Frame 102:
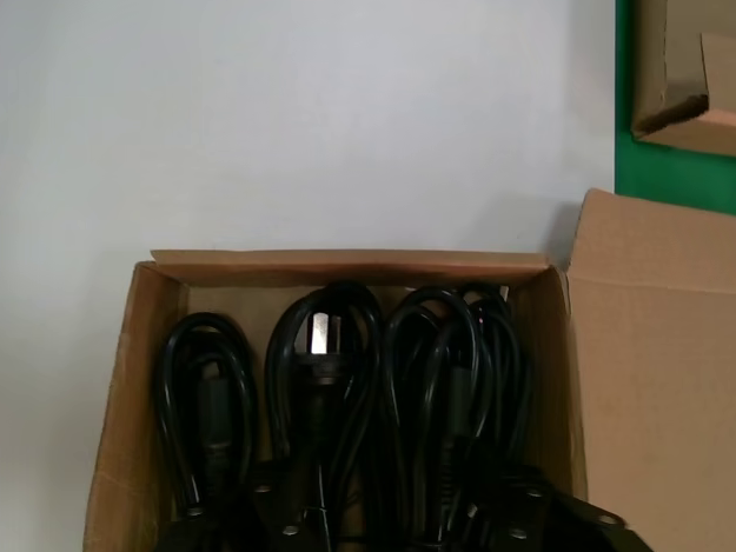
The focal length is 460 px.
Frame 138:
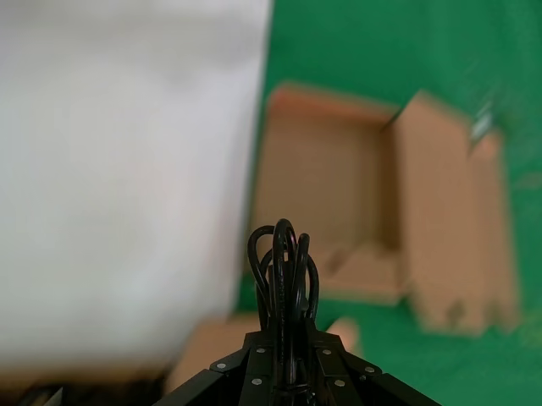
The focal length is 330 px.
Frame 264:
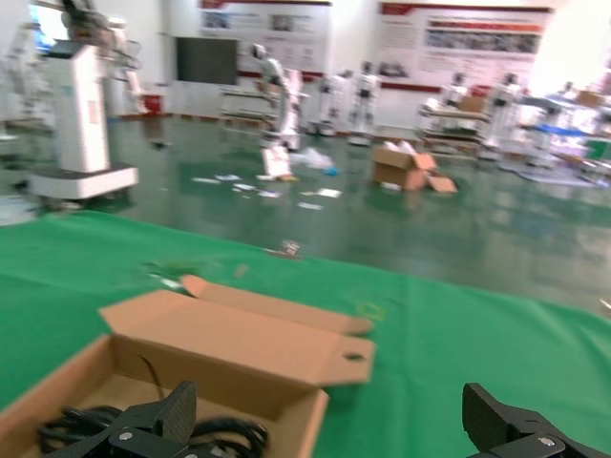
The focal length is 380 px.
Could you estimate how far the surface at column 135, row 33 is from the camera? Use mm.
5877
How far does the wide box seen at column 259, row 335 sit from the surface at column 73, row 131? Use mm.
2785
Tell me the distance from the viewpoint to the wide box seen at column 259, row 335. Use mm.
468
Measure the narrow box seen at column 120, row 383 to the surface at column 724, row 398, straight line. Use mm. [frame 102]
308
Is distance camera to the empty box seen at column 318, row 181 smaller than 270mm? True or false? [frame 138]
False
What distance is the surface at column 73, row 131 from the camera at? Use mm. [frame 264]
2603
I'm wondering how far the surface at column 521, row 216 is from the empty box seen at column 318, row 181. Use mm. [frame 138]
345
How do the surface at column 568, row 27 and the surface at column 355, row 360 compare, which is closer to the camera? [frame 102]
surface at column 355, row 360
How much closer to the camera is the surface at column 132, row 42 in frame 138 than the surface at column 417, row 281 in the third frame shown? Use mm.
252
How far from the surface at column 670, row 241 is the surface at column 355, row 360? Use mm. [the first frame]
189
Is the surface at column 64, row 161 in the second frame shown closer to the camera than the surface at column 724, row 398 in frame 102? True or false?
False
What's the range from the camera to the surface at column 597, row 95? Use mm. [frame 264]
4506
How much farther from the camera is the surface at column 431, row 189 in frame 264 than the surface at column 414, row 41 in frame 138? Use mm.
3603
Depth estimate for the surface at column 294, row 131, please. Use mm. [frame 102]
263
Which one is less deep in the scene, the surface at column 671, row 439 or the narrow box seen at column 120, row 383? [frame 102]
narrow box seen at column 120, row 383
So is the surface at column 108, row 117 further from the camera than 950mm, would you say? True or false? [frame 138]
False
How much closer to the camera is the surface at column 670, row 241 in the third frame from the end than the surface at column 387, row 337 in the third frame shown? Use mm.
274
